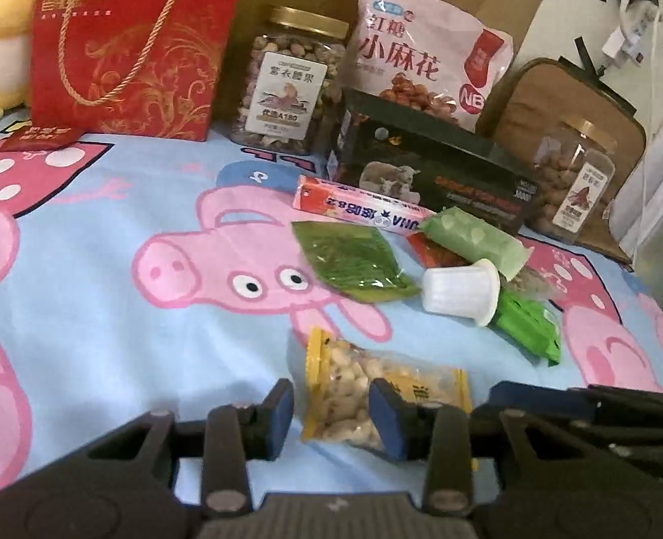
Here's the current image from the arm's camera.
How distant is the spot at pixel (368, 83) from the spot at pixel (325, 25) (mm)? I'd say 94 mm.
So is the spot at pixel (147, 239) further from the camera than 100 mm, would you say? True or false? True
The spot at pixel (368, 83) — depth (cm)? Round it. Roughly 39 cm.
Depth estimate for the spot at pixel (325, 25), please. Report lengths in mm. That's 313 mm.
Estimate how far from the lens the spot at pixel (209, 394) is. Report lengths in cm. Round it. 16 cm, roughly.
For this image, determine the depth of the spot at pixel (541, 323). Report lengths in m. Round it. Somewhere near 0.25 m.
